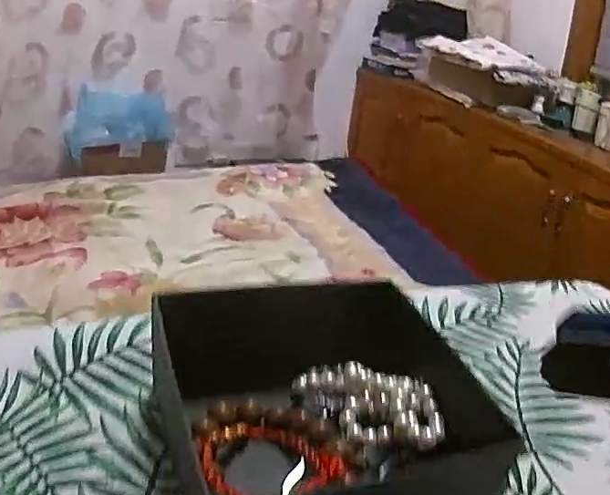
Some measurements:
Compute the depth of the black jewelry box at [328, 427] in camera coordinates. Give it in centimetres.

around 23.6 cm

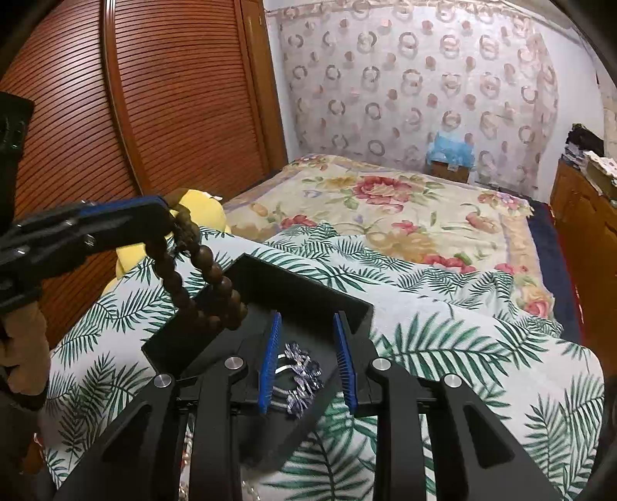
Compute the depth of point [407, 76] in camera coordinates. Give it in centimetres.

around 126.4 cm

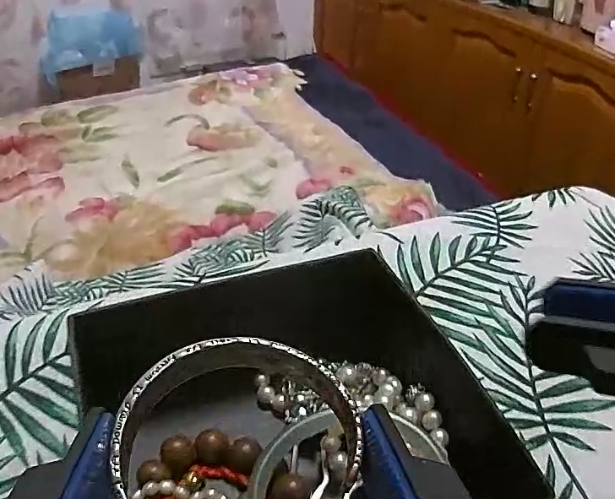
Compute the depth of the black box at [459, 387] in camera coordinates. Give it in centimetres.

around 17.6 cm

